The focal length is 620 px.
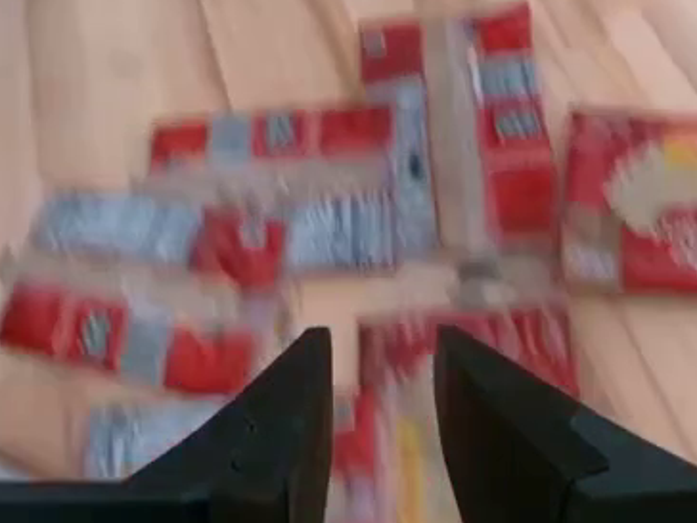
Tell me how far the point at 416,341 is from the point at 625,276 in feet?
0.349

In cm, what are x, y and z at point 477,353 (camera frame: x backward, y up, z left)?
(-9.4, -1.4, -1.9)

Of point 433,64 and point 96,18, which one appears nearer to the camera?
point 433,64

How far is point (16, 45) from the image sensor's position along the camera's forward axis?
456 mm

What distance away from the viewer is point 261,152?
0.365m

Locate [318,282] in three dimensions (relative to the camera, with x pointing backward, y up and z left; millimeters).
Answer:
(-345, -12, 17)

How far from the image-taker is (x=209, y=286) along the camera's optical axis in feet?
1.105

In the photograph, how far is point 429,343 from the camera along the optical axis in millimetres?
314

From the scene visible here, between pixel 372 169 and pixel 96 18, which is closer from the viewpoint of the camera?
pixel 372 169

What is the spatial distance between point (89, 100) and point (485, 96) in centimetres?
26.9

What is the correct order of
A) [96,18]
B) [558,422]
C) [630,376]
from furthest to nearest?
[96,18] → [630,376] → [558,422]

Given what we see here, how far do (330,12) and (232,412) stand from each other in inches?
15.27

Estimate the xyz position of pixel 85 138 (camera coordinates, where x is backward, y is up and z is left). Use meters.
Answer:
(-0.411, 0.083, 0.179)

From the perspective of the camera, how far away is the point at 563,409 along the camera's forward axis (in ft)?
0.244

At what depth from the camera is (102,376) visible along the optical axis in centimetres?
34.8

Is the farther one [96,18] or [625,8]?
[96,18]

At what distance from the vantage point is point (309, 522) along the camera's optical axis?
0.074 m

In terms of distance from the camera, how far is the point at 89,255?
0.358 m

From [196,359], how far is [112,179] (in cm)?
14.4

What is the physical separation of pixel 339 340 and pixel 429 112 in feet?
0.464

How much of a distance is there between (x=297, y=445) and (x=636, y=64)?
14.40 inches

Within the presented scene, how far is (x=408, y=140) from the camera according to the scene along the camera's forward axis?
0.352 meters

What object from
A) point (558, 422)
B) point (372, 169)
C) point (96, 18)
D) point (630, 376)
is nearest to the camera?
point (558, 422)
